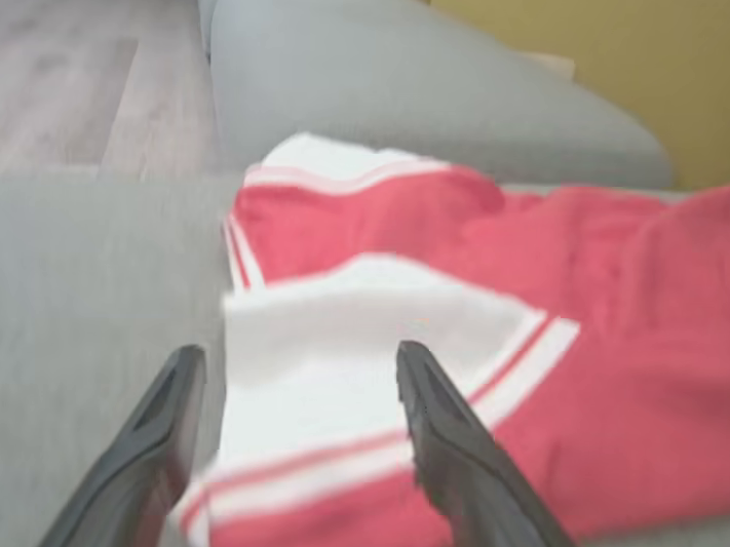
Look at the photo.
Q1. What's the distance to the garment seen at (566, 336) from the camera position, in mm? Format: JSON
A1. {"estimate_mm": 210}

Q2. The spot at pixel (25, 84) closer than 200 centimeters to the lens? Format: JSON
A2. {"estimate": true}

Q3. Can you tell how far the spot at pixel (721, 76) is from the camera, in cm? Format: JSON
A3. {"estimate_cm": 71.3}

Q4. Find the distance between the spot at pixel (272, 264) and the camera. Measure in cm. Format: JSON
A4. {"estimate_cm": 23.3}

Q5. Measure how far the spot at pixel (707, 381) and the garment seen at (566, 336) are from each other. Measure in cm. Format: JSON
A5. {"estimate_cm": 4.8}

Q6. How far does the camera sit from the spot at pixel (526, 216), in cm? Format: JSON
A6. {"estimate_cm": 31.7}

